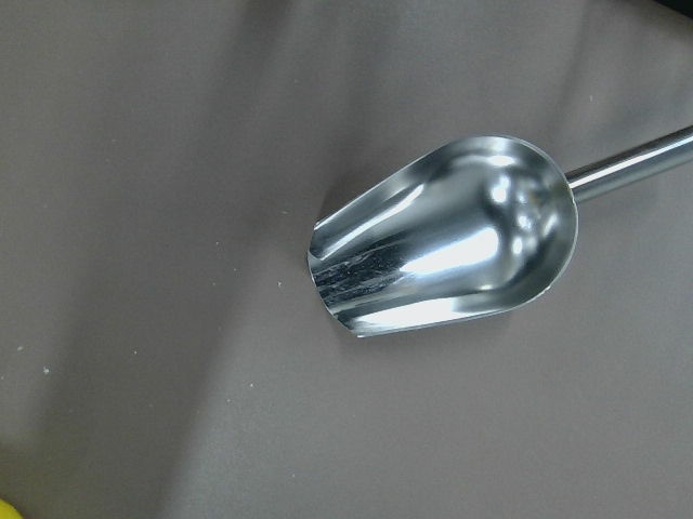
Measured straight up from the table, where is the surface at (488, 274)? 0.8 inches.
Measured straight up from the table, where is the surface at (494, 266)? 0.8 inches.
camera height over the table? 11.8 inches.
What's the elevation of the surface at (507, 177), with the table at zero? 1.2 inches.
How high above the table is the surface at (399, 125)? 0.0 inches.
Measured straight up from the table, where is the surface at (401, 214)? 0.7 inches.
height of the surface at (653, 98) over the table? 0.0 inches.
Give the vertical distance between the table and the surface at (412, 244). 0.6 inches.
